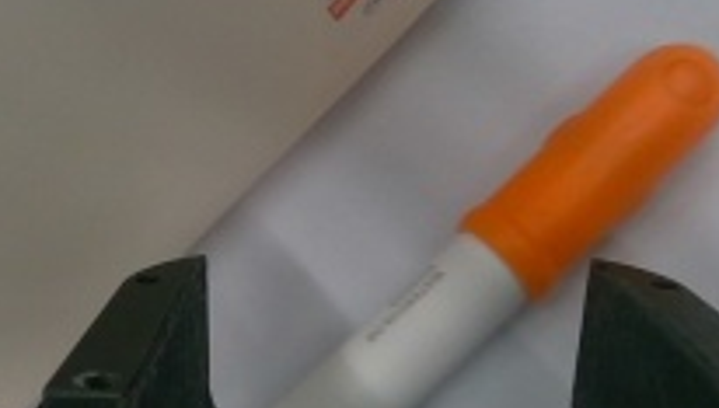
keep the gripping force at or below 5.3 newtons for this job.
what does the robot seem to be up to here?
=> it looks like the gripper is lining up to pick up a marker.
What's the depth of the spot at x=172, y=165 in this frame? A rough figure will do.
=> Approximately 10 centimetres.
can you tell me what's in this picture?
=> a white marker with an orange cap lies on a pale surface between two dark gripper fingers, with a beige straight-edged object off to the left.
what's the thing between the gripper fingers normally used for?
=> writing or drawing
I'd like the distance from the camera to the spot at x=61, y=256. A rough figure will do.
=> Approximately 10 centimetres.
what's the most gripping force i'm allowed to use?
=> the gripping force limit is 5.3 newtons.
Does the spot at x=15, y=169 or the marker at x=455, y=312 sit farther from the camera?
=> The marker.
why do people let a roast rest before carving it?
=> resting helps the meat hold on to its juices when it's cut.
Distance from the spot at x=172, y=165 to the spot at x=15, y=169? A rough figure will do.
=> Approximately 3 centimetres.
